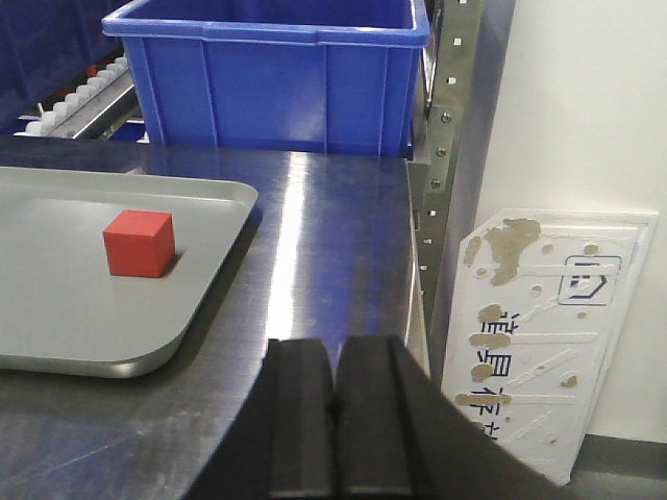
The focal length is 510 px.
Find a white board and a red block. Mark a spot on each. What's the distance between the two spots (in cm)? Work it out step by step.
White board: pixel (542, 333), depth: about 97.1 cm
Red block: pixel (139, 243), depth: about 35.3 cm
Offset across the image: about 55.4 cm
Depth offset = 97.1 - 35.3 = 61.8 cm
Straight-line distance = sqrt(offset across the image^2 + depth offset^2) = sqrt(55.4^2 + 61.8^2) = 83.0 cm
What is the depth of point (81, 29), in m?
0.87
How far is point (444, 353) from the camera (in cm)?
99.8
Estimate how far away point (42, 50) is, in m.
0.78
